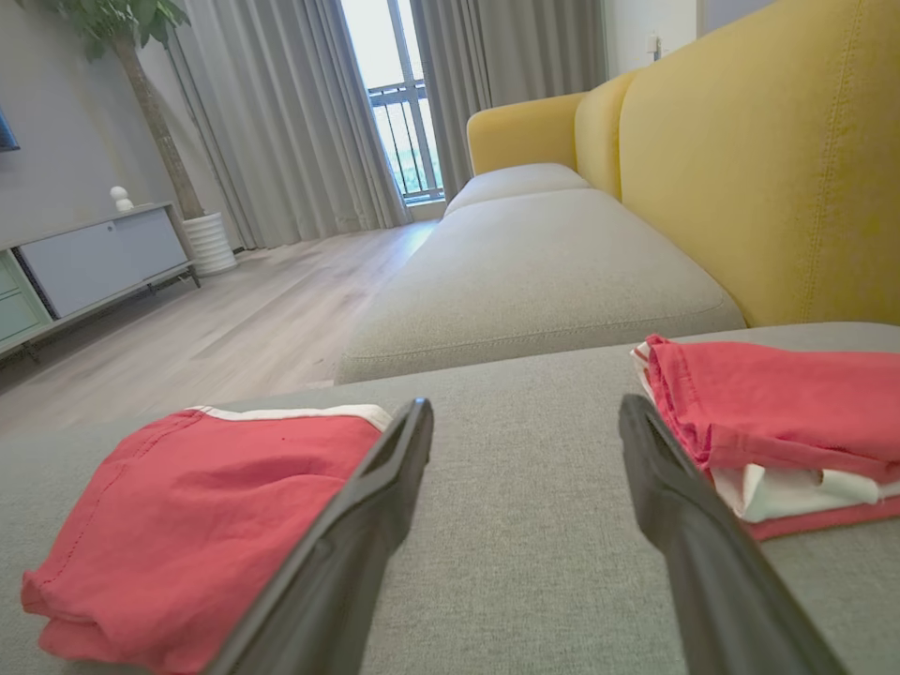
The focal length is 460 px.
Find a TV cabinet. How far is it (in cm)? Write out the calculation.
Location: (60, 272)
Edges: (21, 242), (57, 329)
Size in pixels = √((57 - 21)² + (329 - 242)²) = 94 px
Real size ≈ 36.4 cm
Distance from the camera = focal length × real size / size in pixels = 460 × 36.4 / 94 = 178.1 cm
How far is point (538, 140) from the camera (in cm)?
255.2
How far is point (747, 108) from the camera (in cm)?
57.7
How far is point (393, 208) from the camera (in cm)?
357.5
